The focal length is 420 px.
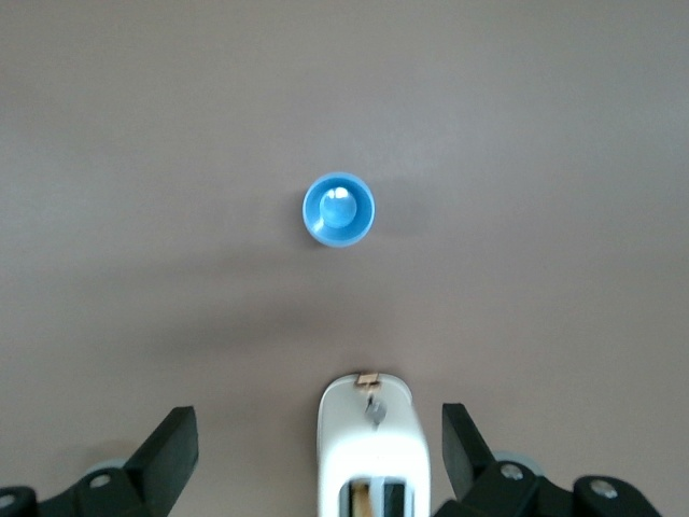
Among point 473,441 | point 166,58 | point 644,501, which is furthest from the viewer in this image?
point 166,58

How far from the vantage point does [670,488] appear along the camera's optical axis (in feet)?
2.18

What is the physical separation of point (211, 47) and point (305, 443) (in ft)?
1.91

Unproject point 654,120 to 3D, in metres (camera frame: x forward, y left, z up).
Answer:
(0.566, -0.421, 0.192)

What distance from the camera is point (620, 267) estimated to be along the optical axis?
0.60 metres

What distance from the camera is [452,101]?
21.98 inches

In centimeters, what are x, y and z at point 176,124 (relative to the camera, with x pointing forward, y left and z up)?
(55.7, 23.0, 18.3)

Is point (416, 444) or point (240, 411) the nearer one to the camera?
point (416, 444)

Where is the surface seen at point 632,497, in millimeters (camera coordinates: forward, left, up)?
(91, -63, -52)

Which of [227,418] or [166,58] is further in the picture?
[227,418]

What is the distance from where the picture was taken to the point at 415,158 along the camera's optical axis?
1.873 feet

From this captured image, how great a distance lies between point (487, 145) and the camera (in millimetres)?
569

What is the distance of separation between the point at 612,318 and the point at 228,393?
1.914 ft

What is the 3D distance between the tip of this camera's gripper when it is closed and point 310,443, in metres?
0.53

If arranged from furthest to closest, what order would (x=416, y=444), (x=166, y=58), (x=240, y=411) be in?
1. (x=240, y=411)
2. (x=166, y=58)
3. (x=416, y=444)

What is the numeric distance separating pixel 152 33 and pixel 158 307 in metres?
0.37

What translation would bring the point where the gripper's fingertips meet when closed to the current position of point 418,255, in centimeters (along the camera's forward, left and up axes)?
(43.0, -11.2, 6.6)

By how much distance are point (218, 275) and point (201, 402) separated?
0.20 metres

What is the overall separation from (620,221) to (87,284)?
0.77 m

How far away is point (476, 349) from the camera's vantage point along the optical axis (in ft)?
2.03

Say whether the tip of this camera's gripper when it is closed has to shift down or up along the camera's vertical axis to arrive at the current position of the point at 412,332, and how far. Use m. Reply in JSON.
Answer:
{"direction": "down", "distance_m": 0.046}

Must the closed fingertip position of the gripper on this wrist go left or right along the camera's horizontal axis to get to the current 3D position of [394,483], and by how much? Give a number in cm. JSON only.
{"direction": "right", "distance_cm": 6.4}

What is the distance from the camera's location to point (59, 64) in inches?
21.34

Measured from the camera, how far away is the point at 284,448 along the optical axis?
64.2 cm

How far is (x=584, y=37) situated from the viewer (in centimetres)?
54.6

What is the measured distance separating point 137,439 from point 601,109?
829mm
